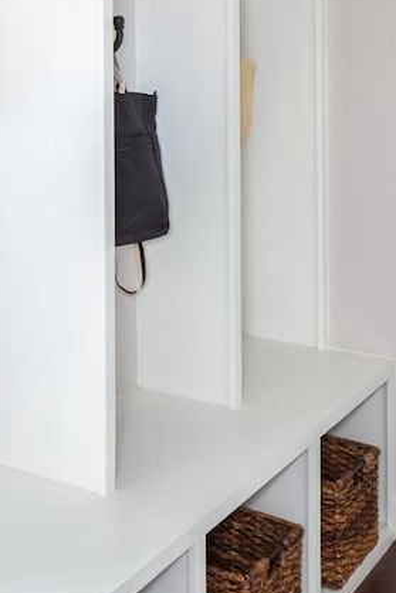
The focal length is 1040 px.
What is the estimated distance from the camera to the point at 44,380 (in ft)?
7.46

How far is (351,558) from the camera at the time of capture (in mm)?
2922

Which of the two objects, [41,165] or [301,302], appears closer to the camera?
[41,165]

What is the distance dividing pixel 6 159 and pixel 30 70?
0.20 m

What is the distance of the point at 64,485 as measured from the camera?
89.1 inches

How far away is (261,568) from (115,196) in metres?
0.91

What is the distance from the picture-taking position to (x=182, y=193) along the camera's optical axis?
109 inches

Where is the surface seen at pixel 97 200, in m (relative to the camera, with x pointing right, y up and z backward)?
(-0.21, 0.20, -2.15)

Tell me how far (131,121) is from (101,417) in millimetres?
717

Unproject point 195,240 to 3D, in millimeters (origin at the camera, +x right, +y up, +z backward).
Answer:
(-9, 149, -2790)

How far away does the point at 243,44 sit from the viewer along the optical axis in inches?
131

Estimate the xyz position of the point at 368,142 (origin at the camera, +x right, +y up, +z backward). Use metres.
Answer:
(0.51, 0.47, -3.24)

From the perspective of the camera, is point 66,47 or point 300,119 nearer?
point 66,47

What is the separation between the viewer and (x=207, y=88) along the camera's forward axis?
270 cm

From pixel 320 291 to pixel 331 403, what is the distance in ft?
1.93

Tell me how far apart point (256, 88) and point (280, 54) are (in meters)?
0.13

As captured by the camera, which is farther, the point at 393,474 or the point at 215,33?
the point at 393,474

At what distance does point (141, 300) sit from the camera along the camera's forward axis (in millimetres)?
2929

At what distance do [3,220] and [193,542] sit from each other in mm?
808

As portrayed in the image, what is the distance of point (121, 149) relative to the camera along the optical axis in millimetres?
2441

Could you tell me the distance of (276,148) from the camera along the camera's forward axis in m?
3.33

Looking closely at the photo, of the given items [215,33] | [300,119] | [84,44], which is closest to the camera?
[84,44]

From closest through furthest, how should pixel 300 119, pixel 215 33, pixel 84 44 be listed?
pixel 84 44 → pixel 215 33 → pixel 300 119
